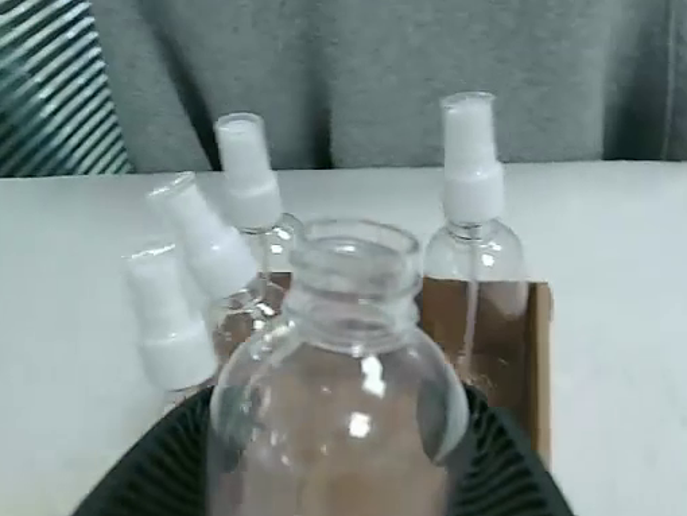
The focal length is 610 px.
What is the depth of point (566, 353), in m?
0.333
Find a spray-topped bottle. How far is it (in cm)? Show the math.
Location: (253, 200)
Opposite edges: (227, 201), (277, 183)
Size in pixels = sqrt((277 - 227)^2 + (201 - 183)^2) = 53 px
True size: about 2.2 cm
Distance = focal length * true size / size in pixels = 610 * 2.2 / 53 = 25.3 cm
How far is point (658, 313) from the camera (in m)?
0.341
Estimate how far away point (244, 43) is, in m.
0.413
